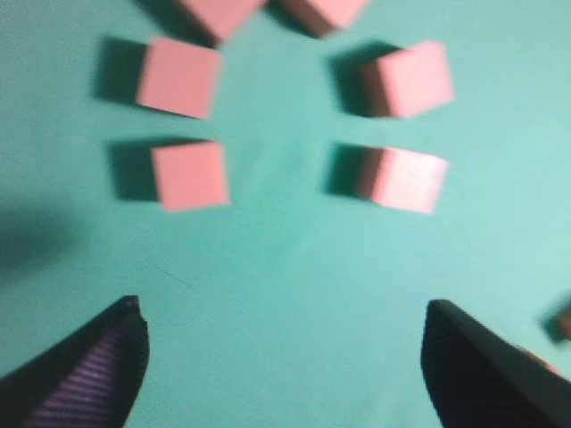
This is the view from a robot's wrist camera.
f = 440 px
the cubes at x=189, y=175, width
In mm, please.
It's about 34 millimetres across.
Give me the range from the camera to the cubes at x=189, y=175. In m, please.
0.217 metres or so.
